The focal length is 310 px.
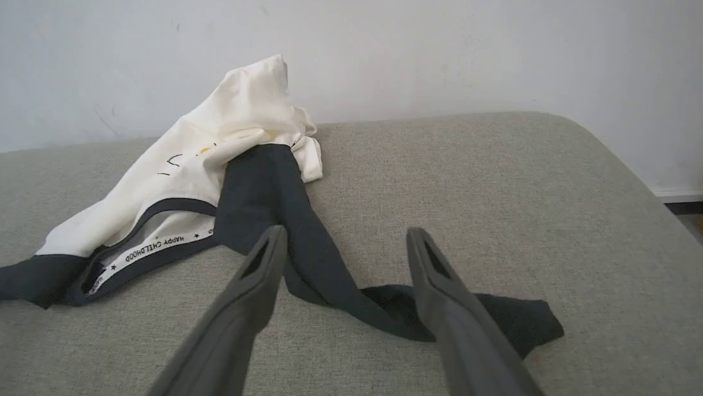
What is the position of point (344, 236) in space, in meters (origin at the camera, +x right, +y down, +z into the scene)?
(-0.006, 0.035, 0.281)

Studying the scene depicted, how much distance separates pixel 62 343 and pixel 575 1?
702 mm

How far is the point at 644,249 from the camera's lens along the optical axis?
0.267 metres

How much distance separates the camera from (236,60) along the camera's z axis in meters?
0.518

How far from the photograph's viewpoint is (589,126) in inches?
22.75

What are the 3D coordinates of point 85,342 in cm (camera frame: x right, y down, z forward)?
(-20.2, 11.0, 22.8)

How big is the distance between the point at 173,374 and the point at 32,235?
39.1 cm

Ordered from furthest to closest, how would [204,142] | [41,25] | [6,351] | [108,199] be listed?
1. [41,25]
2. [204,142]
3. [108,199]
4. [6,351]

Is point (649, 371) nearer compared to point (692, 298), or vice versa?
point (649, 371)

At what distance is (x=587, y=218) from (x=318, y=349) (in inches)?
10.56

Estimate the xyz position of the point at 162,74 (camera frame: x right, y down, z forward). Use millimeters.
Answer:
(-333, -216, 538)

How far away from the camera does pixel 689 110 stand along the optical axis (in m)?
0.544

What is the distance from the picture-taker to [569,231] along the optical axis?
0.915 ft

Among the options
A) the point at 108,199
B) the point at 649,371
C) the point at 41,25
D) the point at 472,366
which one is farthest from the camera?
the point at 41,25

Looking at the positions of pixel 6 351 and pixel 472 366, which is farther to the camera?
pixel 6 351

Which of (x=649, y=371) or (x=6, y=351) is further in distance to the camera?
(x=6, y=351)

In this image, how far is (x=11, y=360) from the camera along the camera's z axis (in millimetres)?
222

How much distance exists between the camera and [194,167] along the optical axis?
1.012 feet

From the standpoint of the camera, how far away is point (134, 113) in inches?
23.28

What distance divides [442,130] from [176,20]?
44.1 centimetres

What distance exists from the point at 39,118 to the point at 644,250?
0.972m

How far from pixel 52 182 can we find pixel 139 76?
0.801 ft

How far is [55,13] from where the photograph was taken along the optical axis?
18.45 inches
